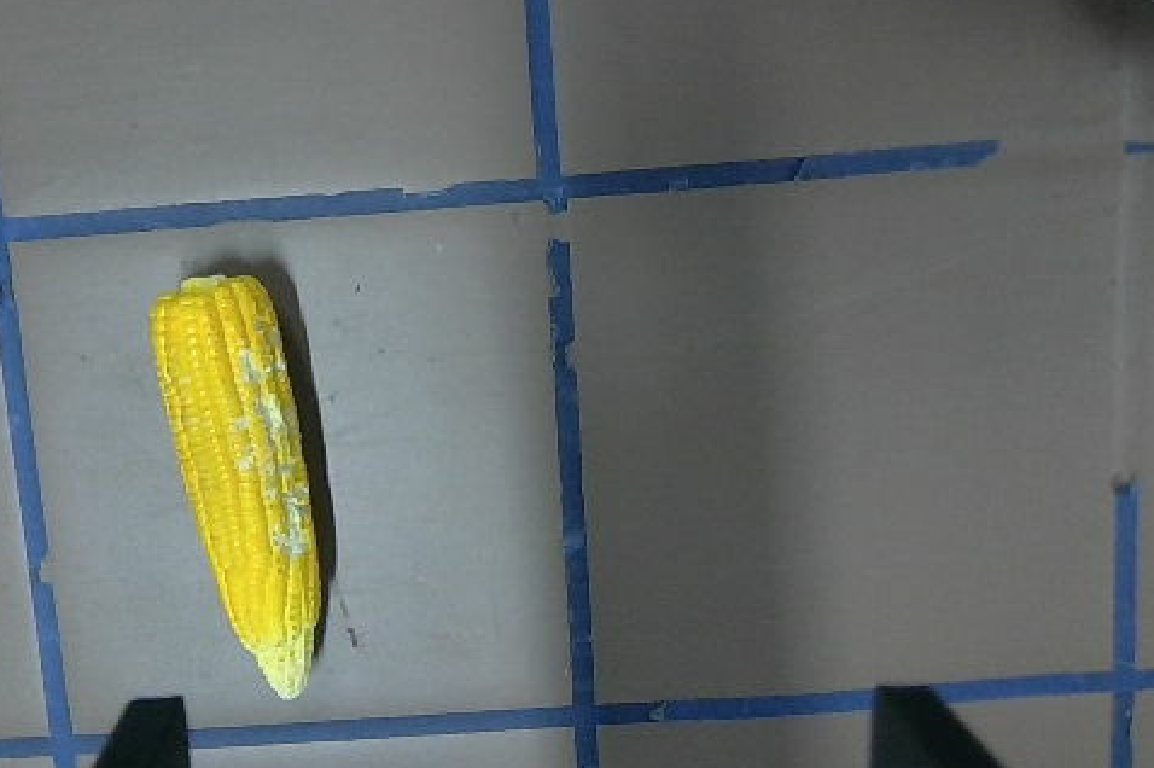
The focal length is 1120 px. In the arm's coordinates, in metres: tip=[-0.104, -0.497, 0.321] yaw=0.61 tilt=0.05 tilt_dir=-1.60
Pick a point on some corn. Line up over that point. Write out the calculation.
Corn: at (225, 387)
Spot straight below the gripper: (486, 340)
Error right in the image ≈ -0.103 m
Error up in the image ≈ -0.010 m
Image right, in the arm's axes = (cos(yaw), sin(yaw)) = (cos(0.61), sin(0.61)) = (0.820, 0.573)
Image up, in the arm's axes = (-sin(yaw), cos(yaw)) = (-0.573, 0.820)
Move = error right × image right + error up × image up = -0.103 × (0.820, 0.573) + (-0.010) × (-0.573, 0.820) = (-0.079, -0.067) m
New position = tip + move = (-0.104, -0.497) + (-0.079, -0.067) = (-0.183, -0.564) m
Distance to move = √((-0.079)² + (-0.067)²) = 0.104 m
Lined up already (within 0.02 m)? 0.104 ≥ 0.02, so no
